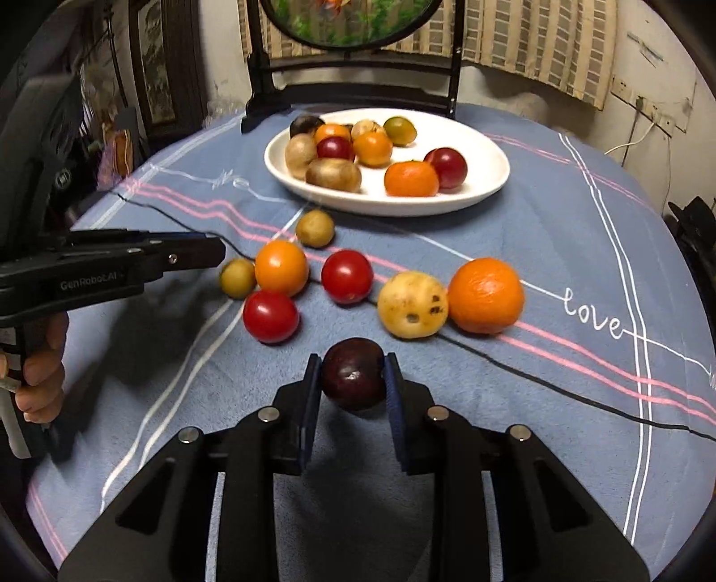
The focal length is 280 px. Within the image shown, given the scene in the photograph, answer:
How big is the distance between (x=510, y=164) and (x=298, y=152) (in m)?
0.253

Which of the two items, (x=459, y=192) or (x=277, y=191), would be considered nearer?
(x=459, y=192)

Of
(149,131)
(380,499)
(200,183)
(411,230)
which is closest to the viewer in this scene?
(380,499)

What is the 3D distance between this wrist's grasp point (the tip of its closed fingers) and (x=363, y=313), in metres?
0.044

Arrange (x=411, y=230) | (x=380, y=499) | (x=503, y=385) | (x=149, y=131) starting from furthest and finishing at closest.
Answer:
(x=149, y=131), (x=411, y=230), (x=503, y=385), (x=380, y=499)

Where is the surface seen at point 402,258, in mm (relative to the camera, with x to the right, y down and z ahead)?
(34, -23, 191)

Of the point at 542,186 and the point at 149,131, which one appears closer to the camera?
the point at 542,186

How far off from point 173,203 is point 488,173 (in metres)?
0.343

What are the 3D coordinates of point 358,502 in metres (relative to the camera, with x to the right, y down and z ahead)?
(0.002, 0.097, 0.100)

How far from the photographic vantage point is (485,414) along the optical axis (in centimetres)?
12.2

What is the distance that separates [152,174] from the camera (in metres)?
0.305

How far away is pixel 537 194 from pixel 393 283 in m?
0.227

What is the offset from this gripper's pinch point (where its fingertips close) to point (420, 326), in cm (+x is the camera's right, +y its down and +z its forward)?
(3.3, -1.9, 0.8)

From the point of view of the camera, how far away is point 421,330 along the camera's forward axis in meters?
0.139

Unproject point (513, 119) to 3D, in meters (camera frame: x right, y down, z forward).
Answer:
(0.308, -0.334, 0.388)

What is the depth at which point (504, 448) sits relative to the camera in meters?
0.062

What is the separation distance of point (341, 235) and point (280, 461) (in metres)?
0.171

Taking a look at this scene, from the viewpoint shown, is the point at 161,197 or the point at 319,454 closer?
the point at 319,454

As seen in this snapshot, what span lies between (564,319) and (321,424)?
0.172m

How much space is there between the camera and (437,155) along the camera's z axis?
20.9cm

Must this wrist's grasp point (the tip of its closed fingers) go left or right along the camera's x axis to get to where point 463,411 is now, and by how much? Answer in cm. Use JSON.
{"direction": "right", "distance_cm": 5.5}

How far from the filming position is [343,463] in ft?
0.371

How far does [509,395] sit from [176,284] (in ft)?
0.793

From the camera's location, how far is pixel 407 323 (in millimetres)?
140

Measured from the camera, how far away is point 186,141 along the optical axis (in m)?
0.370

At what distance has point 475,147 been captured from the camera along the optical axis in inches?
10.55

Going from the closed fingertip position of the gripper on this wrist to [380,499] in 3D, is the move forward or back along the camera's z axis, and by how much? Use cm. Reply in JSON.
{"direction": "back", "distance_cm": 2.9}
